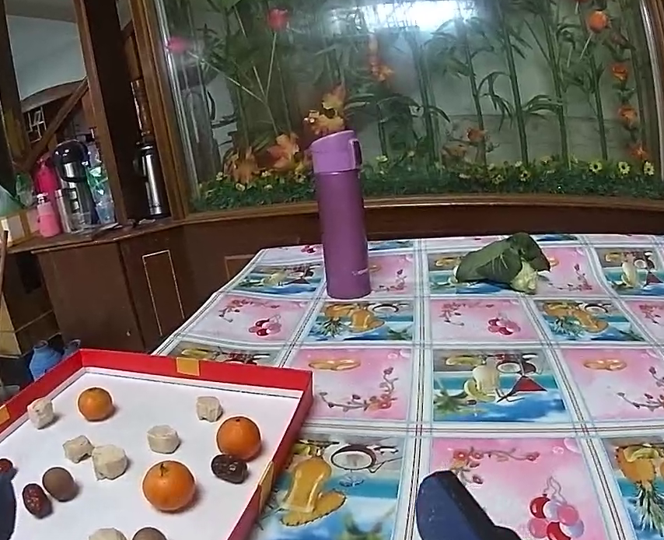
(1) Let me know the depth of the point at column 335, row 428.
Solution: 37.8 centimetres.
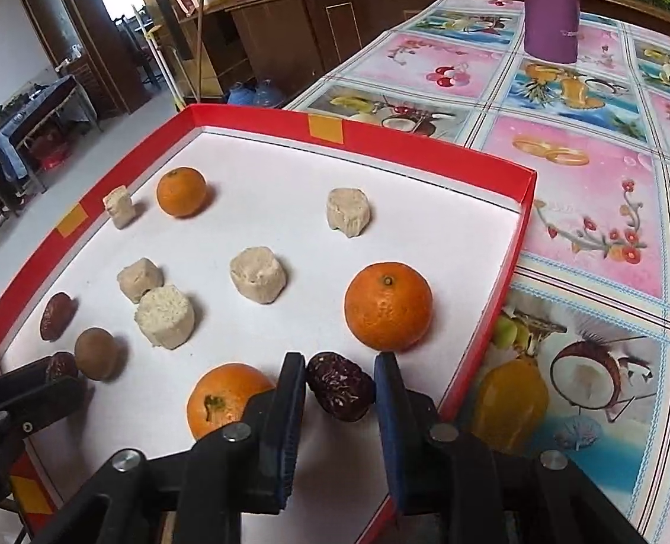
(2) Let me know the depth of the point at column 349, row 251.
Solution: 17.3 centimetres.
